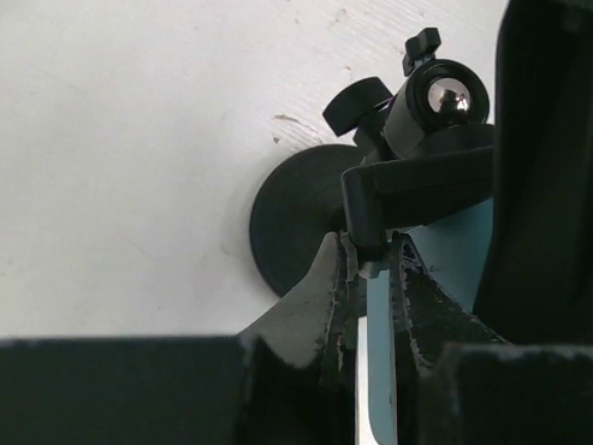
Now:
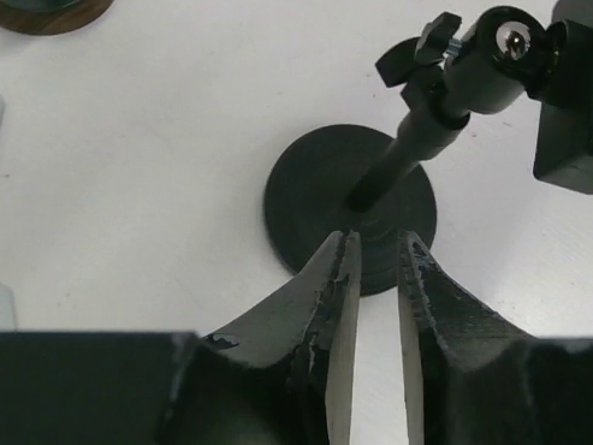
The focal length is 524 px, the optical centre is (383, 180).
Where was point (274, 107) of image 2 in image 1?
[193, 44]
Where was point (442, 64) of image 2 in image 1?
moved
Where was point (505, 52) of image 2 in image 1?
moved
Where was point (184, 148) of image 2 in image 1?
[103, 99]
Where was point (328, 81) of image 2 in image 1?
[247, 9]
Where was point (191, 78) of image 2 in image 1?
[97, 21]
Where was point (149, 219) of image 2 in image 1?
[80, 178]
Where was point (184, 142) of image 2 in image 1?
[102, 93]
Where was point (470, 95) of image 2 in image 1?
moved
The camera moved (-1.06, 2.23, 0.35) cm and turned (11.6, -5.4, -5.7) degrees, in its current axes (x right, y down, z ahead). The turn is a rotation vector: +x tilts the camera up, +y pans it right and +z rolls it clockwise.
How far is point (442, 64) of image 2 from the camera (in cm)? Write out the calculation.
Same point in image 1: it moved, so can't triangulate
Estimated depth ≈ 19.0 cm
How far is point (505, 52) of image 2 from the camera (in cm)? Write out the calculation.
Same point in image 1: it moved, so can't triangulate
Estimated depth ≈ 16.2 cm
